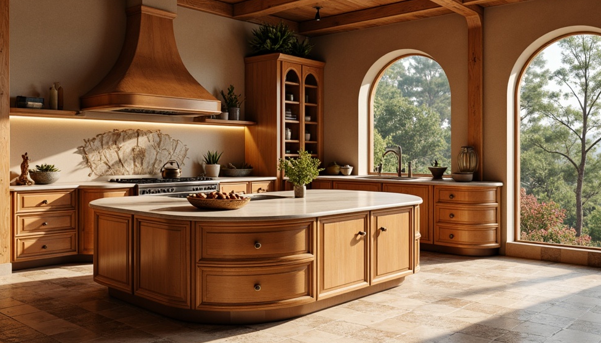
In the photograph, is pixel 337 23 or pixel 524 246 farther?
pixel 337 23

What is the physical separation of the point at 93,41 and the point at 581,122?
7.33 meters

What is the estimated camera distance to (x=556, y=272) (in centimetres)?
586

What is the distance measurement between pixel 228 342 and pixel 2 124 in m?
3.34

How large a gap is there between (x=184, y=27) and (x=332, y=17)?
2268 millimetres

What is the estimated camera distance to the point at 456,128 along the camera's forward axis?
7342 millimetres

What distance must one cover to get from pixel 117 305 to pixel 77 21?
11.4ft

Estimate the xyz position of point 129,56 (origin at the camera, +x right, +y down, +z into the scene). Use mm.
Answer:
(-1985, -1339, 6259)

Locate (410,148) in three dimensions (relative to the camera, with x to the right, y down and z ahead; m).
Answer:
(2.35, -0.49, 11.90)

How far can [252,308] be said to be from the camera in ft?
12.4

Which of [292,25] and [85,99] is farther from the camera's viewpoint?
[292,25]

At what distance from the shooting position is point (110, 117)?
21.1ft

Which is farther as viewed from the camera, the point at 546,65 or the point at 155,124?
the point at 546,65

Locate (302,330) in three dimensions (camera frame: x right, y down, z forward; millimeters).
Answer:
(12, 1076, 3767)

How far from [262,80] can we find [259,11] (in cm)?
101

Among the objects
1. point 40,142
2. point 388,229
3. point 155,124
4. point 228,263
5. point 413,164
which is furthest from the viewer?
point 413,164

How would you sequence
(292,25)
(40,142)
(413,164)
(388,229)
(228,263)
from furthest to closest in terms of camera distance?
(413,164) > (292,25) > (40,142) > (388,229) > (228,263)

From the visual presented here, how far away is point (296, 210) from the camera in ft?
13.1

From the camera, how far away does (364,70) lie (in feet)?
26.9

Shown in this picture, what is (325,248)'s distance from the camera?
410 cm

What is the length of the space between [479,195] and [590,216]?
321cm

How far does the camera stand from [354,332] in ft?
12.3

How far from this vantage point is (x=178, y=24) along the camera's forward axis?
23.3 ft
